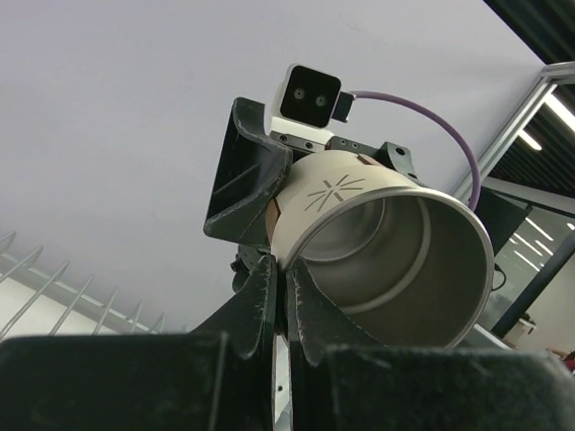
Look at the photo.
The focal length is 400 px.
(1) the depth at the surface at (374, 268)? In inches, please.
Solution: ~7.6 inches
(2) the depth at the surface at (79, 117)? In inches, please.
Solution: ~27.6 inches
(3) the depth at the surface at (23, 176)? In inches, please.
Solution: ~27.9 inches
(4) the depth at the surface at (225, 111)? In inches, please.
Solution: ~29.3 inches
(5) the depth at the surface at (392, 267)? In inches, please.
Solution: ~7.4 inches
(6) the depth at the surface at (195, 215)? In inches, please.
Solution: ~30.9 inches
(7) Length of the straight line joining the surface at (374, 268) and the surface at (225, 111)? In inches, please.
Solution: ~24.2 inches
